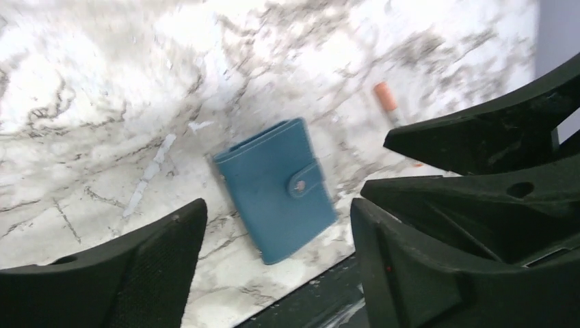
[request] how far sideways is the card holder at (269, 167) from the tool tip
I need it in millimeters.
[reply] left 10
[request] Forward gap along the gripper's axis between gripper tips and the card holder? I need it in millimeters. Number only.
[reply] 66
